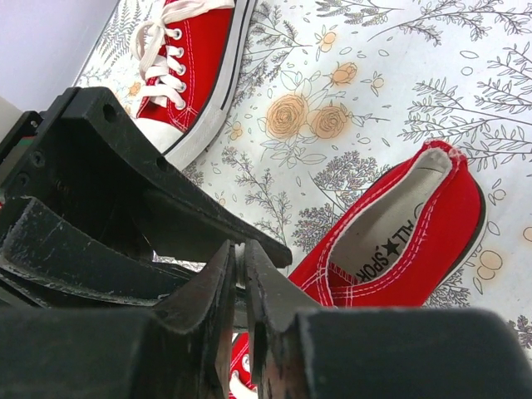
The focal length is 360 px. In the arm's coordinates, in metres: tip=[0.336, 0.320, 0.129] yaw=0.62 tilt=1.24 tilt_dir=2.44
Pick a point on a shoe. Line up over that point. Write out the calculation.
Shoe: at (403, 238)
Where the gripper would land: (347, 271)
Offset right in the picture ≈ 0.049 m
Offset up in the picture ≈ 0.009 m
Picture right, in the arm's axes = (cos(yaw), sin(yaw)) = (cos(0.62), sin(0.62)) = (0.814, 0.581)
Picture up, in the arm's axes = (-sin(yaw), cos(yaw)) = (-0.581, 0.814)
Move = offset right × picture right + offset up × picture up = 0.049 × (0.814, 0.581) + 0.009 × (-0.581, 0.814) = (0.035, 0.036) m
Target = tip + move = (0.336, 0.320) + (0.035, 0.036) = (0.371, 0.356) m
Length of the move = √(0.035² + 0.036²) = 0.050 m
Lined up before the move (within 0.02 m)? 0.050 ≥ 0.02, so no
